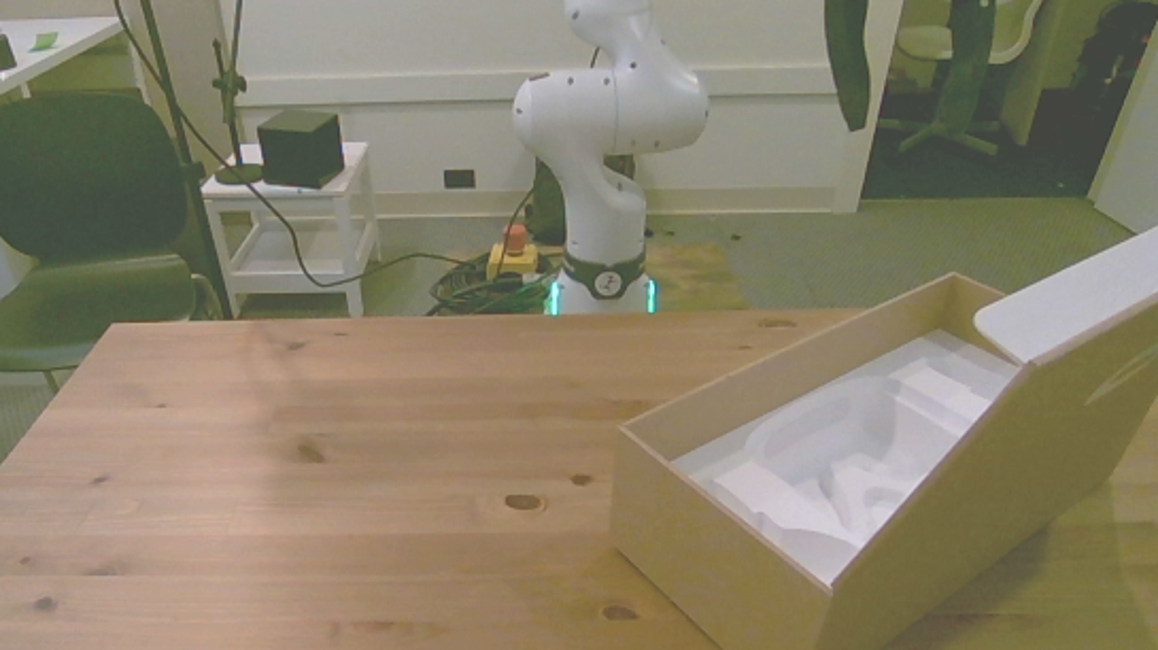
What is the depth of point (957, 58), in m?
0.603
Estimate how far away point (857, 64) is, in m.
0.570
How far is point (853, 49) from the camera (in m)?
0.570
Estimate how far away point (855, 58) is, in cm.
57.0
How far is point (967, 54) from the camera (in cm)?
59.4
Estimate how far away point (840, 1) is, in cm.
57.0
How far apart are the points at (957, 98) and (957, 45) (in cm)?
3.8
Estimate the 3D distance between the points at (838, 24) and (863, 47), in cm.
2.5
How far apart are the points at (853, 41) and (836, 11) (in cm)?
2.7
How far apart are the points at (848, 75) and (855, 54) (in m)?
0.015
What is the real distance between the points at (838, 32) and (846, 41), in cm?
1.1
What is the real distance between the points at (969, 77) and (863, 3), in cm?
10.2
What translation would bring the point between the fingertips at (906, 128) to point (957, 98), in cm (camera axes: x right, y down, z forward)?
3.9, -2.3, 0.5
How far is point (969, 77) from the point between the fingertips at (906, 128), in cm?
5.7
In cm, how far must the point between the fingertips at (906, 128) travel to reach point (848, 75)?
6.2
